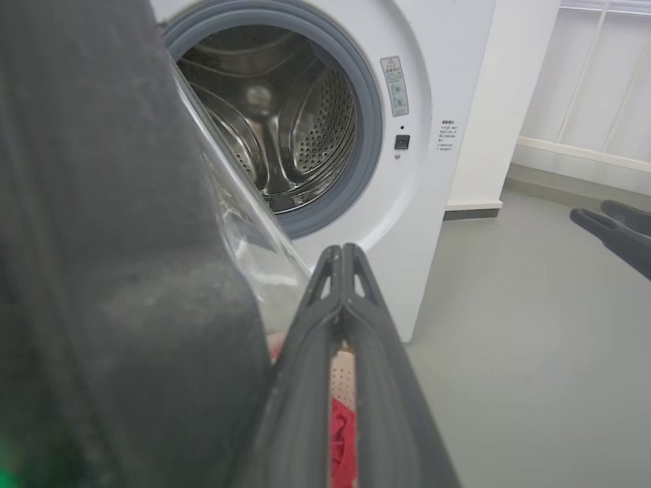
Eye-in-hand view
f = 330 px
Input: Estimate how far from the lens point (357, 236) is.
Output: 23.0 inches.
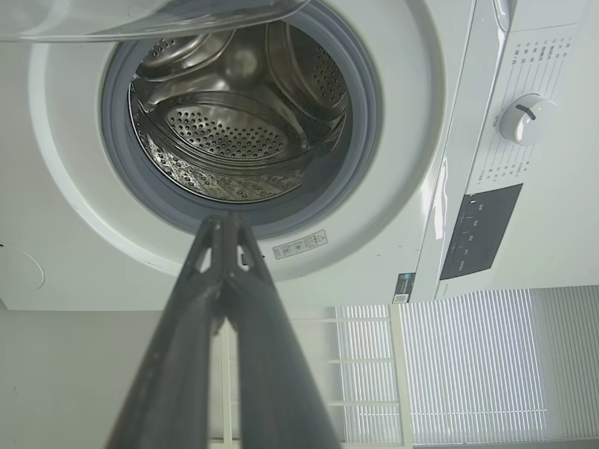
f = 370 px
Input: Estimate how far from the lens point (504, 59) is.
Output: 16.7 inches.
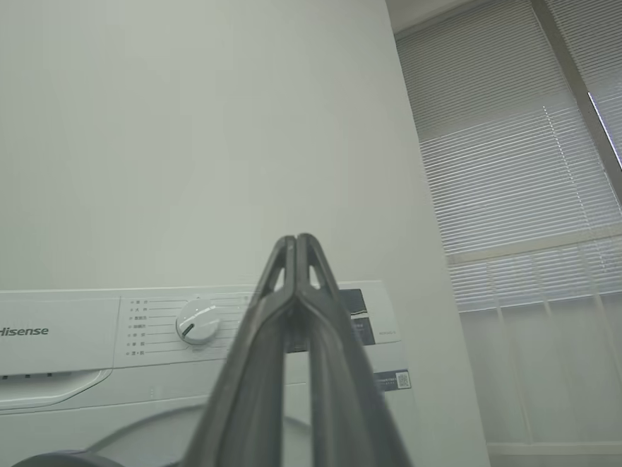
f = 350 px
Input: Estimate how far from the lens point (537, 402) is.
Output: 66.2 inches.
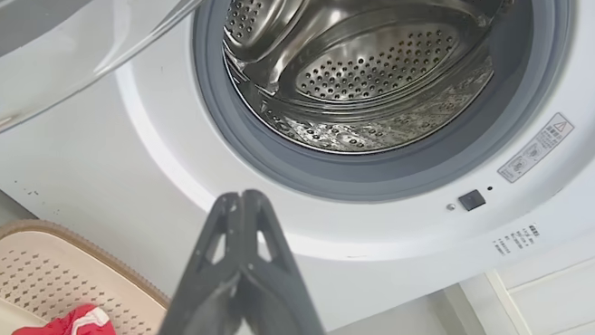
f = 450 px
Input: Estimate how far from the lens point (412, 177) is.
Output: 20.3 inches.
